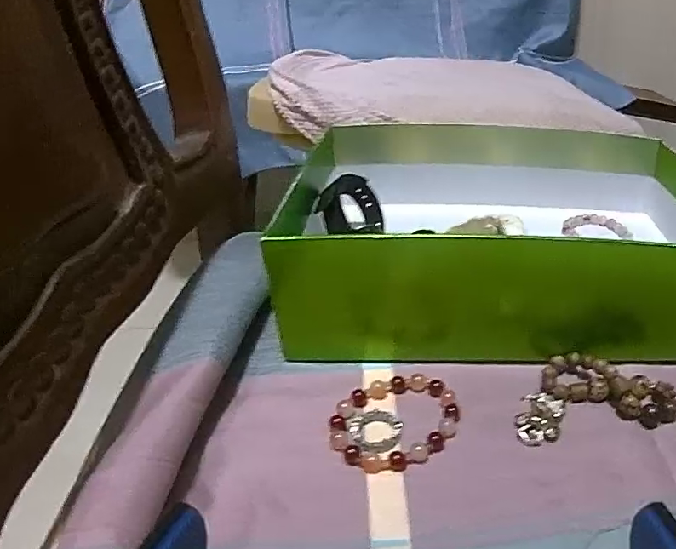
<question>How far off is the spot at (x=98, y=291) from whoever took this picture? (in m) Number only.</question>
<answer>0.194</answer>
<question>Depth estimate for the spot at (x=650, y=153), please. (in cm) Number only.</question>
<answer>36.7</answer>
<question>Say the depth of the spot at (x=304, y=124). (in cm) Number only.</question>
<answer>46.3</answer>
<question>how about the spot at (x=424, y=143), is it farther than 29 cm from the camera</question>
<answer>yes</answer>
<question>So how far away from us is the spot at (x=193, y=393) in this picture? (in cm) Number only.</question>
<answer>21.8</answer>
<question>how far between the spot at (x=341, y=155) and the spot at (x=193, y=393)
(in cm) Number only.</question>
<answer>25.4</answer>
